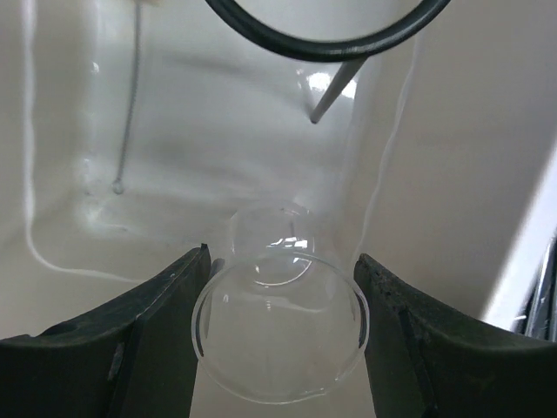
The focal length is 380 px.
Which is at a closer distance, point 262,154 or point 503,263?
point 503,263

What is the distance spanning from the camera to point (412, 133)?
8.21 inches

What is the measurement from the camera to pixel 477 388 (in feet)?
0.173

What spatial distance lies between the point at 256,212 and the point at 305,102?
0.074 metres

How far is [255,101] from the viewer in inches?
8.87

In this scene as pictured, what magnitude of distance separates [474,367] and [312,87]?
19.6cm

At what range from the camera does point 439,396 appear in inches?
2.52

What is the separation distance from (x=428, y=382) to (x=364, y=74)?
0.190 m

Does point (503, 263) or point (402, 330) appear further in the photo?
point (503, 263)

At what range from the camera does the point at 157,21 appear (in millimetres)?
208

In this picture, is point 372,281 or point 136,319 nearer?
point 136,319

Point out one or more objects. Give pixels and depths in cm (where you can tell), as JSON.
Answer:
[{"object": "clear glass beaker", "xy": [278, 348]}, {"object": "black ring", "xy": [326, 43]}, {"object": "white tub", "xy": [466, 131], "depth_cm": 16.1}, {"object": "thin metal rod", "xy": [335, 87], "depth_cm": 22.3}]

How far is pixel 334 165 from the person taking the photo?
0.237 m

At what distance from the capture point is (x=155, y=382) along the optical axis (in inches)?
3.28

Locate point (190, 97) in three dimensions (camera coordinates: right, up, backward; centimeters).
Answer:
(-5.2, 6.6, -22.3)

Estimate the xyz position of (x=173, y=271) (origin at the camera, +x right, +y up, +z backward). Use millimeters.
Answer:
(-32, -19, -118)

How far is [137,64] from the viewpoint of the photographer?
0.705ft

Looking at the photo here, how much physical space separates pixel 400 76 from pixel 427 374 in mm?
190
